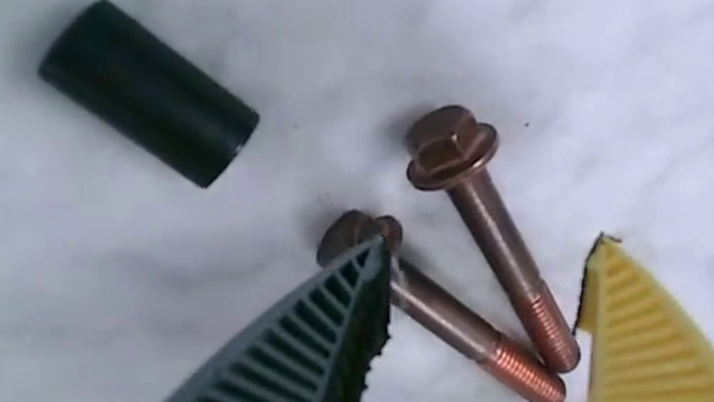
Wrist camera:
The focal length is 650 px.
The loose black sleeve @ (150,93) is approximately 0.7 inches in width.
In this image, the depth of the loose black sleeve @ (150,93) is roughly 4.2 inches.
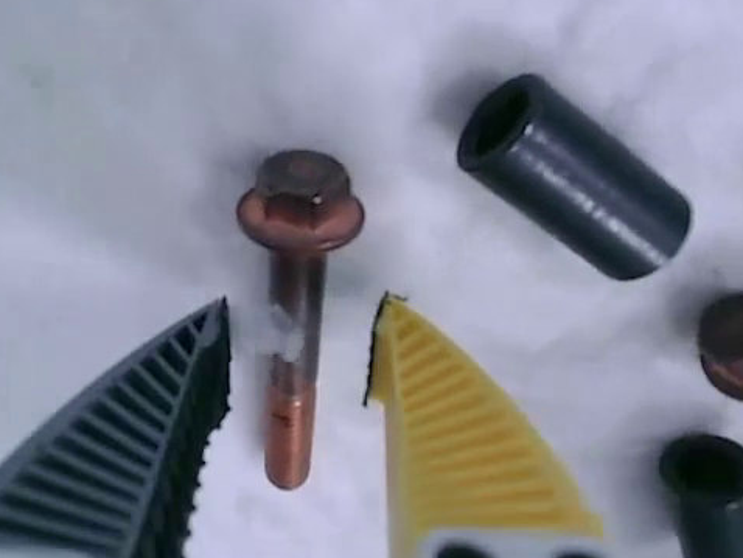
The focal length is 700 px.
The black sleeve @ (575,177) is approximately 0.6 inches in width.
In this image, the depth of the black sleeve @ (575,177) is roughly 3.9 inches.
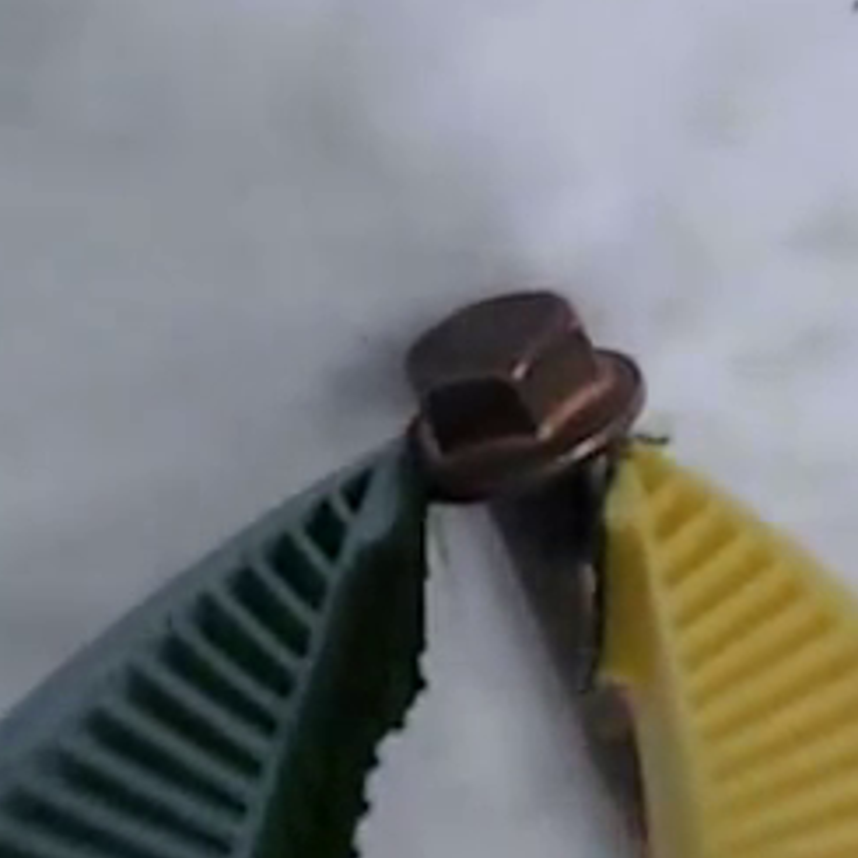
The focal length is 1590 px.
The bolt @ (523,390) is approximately 0.6 inches in width.
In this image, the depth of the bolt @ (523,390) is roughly 4.5 inches.
